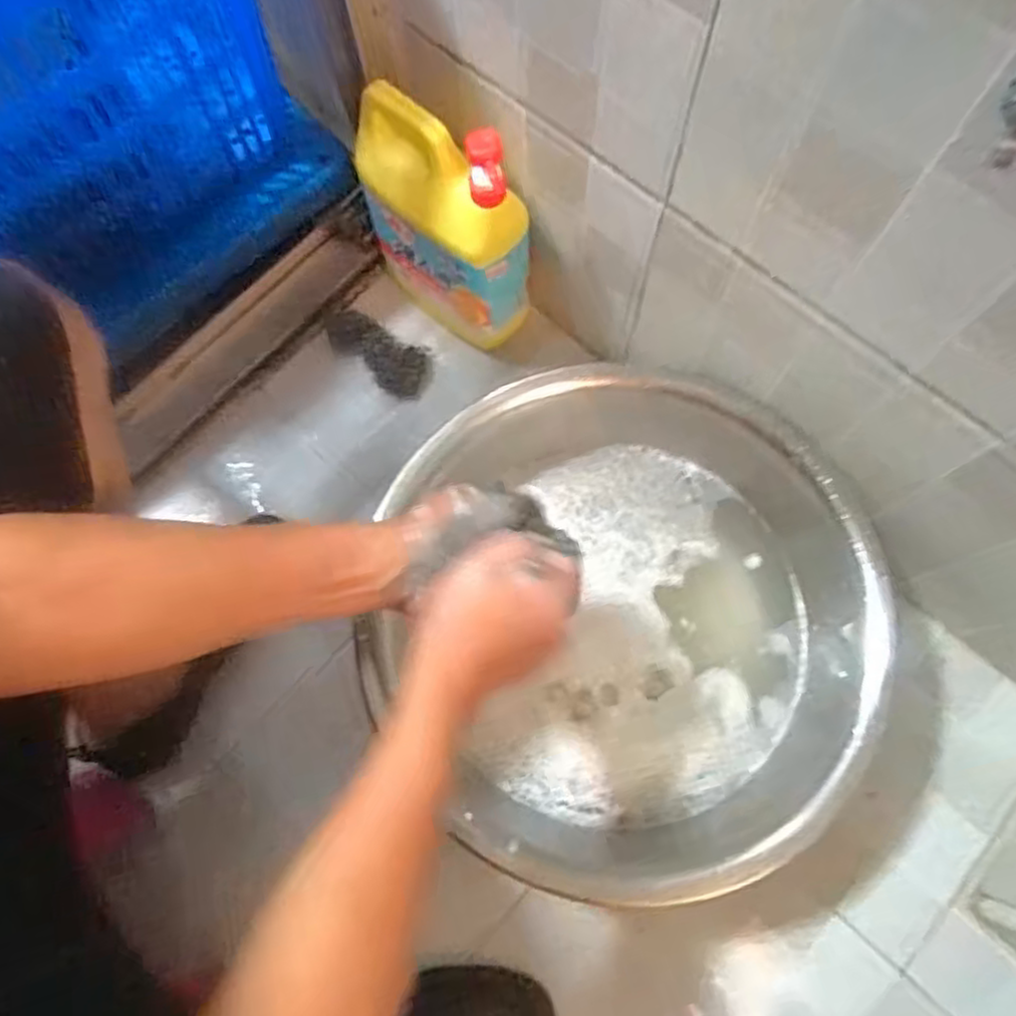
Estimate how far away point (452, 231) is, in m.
0.688
